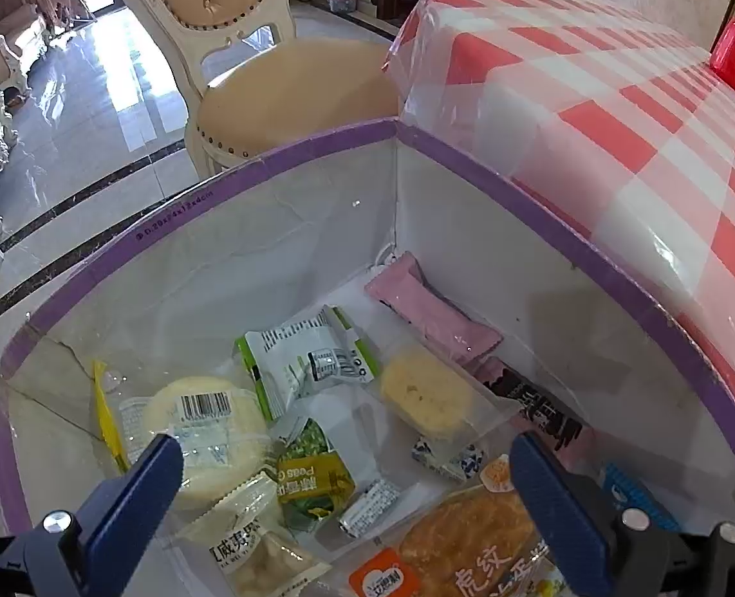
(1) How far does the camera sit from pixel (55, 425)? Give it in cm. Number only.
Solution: 15.5
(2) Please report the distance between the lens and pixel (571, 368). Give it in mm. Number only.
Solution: 197
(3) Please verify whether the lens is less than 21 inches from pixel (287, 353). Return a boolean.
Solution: True
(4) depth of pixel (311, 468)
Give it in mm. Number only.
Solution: 190
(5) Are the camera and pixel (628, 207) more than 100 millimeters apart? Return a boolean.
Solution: True
